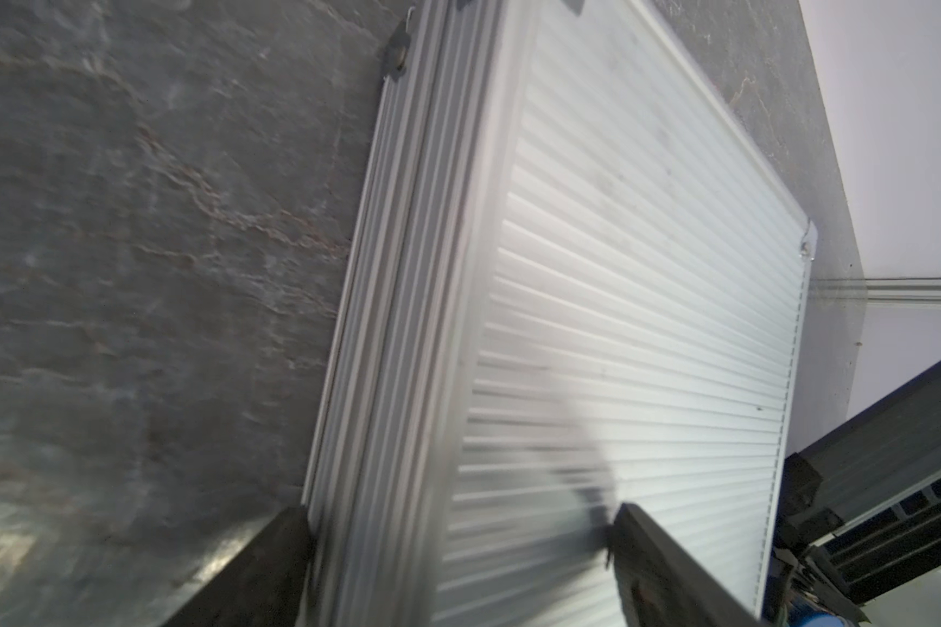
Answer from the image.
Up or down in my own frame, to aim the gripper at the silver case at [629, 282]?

Up.

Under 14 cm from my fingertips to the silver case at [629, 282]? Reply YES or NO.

YES.

